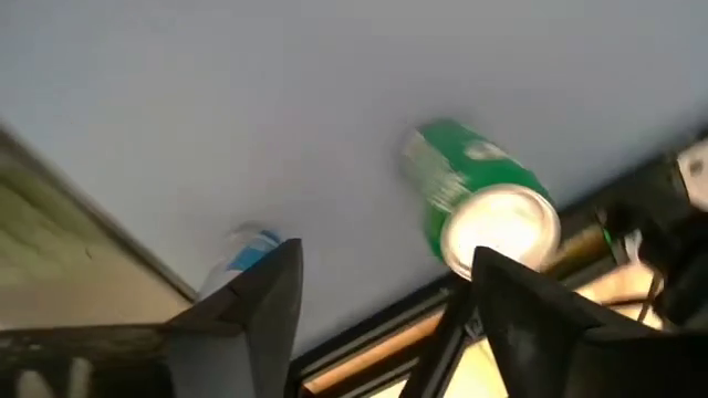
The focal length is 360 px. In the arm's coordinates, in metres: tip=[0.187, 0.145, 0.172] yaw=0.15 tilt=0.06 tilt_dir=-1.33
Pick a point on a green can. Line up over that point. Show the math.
Green can: at (490, 210)
Going straight down, the gripper lands at: (372, 135)
Error right in the picture ≈ 0.052 m
Error up in the picture ≈ -0.011 m
Picture right, in the arm's axes = (cos(yaw), sin(yaw)) = (cos(0.15), sin(0.15)) = (0.989, 0.149)
Picture up, in the arm's axes = (-sin(yaw), cos(yaw)) = (-0.149, 0.989)
Move = error right · picture right + error up · picture up = 0.052 · (0.989, 0.149) + (-0.011) · (-0.149, 0.989) = (0.053, -0.003) m
Goal = tip + move = (0.187, 0.145) + (0.053, -0.003) = (0.240, 0.142) m
Distance to move = √(0.053² + (-0.003)²) = 0.053 m
Lined up already (within 0.02 m)? 0.053 ≥ 0.02, so no
